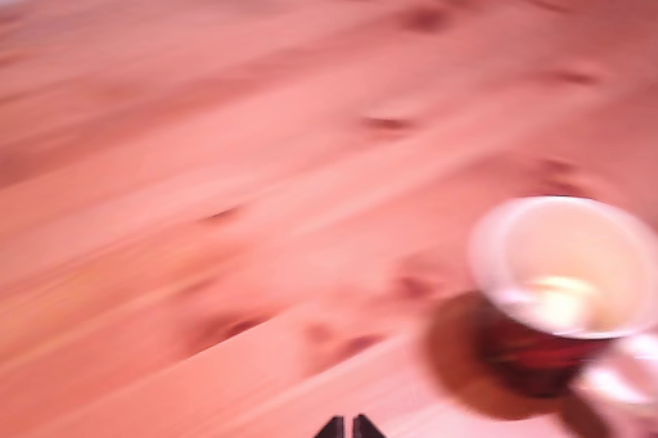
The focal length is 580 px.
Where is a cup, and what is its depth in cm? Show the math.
Position in the image: (575, 278)
Edge pixels: (571, 198), (584, 389)
Span in the image = sqrt((584 - 571)^2 + (389 - 198)^2) = 191 px
Physical span ≈ 10.4 cm
Distance from the camera = focal length * physical span / span in the image = 580 * 10.4 / 191 = 31.6 cm
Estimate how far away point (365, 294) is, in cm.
35.0
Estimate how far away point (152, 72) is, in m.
0.459
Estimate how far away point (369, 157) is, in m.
0.410
